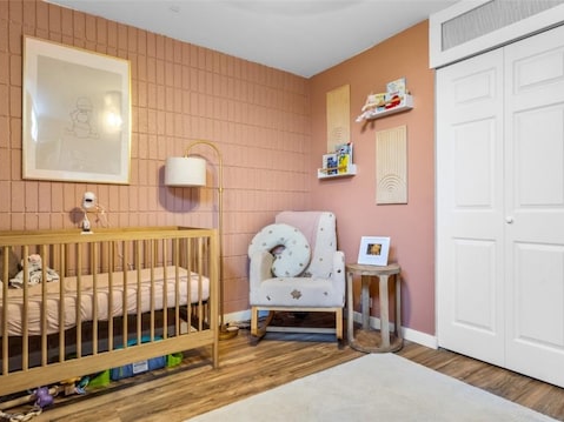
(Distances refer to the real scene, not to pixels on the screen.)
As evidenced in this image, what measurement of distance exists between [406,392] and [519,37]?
6.77 ft

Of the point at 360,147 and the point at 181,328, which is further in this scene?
the point at 360,147

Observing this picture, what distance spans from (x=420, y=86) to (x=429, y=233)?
1062 mm

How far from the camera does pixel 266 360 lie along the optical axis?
7.74ft

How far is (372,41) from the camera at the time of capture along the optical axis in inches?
112

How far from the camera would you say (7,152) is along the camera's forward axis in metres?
2.35

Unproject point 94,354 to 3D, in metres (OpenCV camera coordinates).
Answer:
(-0.98, 0.76, 1.96)

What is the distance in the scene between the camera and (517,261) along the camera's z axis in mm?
2014

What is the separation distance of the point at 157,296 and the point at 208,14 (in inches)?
75.7

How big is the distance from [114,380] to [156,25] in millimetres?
2413

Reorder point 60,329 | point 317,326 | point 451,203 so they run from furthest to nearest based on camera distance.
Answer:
point 317,326 > point 451,203 > point 60,329

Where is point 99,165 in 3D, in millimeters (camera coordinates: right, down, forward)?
(-1281, -324, 2636)

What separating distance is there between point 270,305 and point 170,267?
0.76 meters

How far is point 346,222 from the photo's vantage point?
3.23m

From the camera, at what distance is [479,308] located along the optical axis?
86.8 inches

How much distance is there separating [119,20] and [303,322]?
8.96 feet

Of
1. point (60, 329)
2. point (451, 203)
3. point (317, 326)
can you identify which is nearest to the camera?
point (60, 329)

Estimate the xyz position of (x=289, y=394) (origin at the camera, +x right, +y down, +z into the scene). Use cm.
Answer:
(4, 96, 189)

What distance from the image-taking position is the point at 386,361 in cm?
225

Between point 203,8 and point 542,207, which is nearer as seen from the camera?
point 542,207

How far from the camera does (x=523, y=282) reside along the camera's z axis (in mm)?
1989

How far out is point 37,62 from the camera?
95.4 inches

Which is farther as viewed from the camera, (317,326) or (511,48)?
(317,326)
